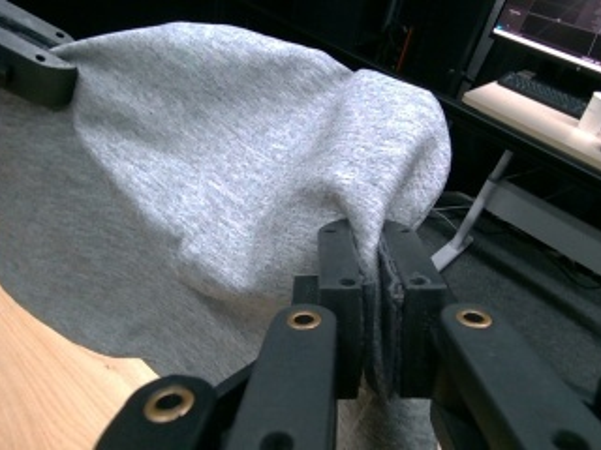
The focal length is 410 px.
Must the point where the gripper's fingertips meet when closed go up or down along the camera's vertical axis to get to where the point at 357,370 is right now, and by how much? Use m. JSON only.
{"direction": "down", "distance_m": 0.022}

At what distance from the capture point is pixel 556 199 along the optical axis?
161.5 cm

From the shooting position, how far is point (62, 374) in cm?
41.9

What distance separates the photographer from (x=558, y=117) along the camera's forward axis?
109.8 centimetres

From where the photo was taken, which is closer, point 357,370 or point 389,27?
point 357,370

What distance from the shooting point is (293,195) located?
12.9 centimetres

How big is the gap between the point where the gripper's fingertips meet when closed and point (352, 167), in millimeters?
23

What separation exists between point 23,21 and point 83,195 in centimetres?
7.1

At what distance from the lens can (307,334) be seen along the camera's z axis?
0.065 metres

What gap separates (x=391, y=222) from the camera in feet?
0.371

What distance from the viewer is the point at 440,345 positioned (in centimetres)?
6.9

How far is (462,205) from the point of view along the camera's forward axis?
199.3 cm

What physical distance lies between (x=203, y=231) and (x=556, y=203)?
1.694 metres

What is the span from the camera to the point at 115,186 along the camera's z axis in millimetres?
175

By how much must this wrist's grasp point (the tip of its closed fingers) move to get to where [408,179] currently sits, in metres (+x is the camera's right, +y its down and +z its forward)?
(0.018, -0.021, 0.016)

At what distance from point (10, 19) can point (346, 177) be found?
0.492 ft

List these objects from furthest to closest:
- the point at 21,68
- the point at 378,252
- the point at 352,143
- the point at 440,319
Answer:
the point at 21,68 > the point at 352,143 > the point at 378,252 > the point at 440,319

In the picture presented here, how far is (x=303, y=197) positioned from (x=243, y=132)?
6.0 centimetres

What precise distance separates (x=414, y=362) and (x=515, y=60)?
1.866 m

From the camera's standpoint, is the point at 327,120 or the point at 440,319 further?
the point at 327,120

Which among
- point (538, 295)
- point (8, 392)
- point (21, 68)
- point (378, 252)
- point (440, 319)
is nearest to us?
point (440, 319)

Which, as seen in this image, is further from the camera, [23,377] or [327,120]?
[23,377]

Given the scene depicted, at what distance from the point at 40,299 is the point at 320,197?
16.9cm

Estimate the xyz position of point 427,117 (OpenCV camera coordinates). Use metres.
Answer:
(0.043, -0.036, 0.134)

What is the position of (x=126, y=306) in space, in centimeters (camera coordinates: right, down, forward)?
(-7.9, 3.7, 19.2)

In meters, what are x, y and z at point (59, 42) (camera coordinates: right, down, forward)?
(-0.096, -0.073, 0.169)

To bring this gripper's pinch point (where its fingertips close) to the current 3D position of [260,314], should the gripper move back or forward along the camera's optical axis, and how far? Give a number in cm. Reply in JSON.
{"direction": "forward", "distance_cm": 3.4}
